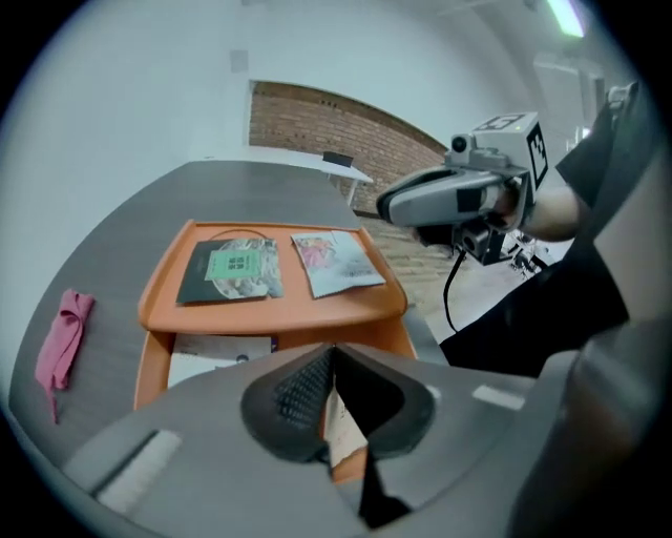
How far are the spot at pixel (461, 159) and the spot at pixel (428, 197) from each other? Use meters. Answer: It comes to 0.090 meters.
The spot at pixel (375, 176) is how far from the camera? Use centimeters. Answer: 173.3 centimeters.
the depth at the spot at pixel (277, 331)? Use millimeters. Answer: 112 millimeters.
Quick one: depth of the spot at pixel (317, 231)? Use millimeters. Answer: It's 208 millimeters away.
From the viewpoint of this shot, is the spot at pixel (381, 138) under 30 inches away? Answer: no
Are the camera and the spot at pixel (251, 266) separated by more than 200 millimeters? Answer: no
